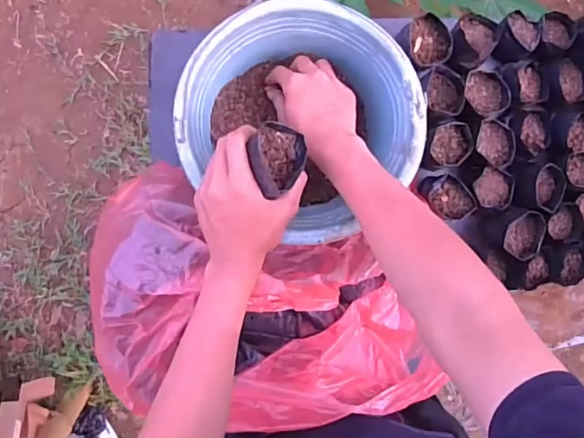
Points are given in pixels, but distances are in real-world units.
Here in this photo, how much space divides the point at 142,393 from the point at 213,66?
1.196 ft

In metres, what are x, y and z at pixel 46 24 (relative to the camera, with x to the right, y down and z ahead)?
(-0.756, -0.587, 1.433)

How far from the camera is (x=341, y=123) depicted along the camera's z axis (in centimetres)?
55.3

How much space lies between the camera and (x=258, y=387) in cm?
60.0

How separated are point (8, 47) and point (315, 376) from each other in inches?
56.07

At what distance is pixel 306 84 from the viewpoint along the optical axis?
554 millimetres

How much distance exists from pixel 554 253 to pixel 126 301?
542 mm

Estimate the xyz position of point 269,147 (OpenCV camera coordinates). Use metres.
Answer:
(-0.021, -0.067, 0.497)

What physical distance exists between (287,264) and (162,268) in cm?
14.5

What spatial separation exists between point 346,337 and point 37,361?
1.172m

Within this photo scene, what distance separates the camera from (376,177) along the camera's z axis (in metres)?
0.477

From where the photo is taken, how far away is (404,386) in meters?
0.608

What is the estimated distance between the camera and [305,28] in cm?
57.3

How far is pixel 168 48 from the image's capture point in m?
0.674

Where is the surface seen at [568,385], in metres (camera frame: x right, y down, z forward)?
(0.159, 0.100, 0.268)

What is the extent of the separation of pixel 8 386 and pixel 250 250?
4.390ft

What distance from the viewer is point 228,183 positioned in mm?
485

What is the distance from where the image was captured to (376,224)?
463mm
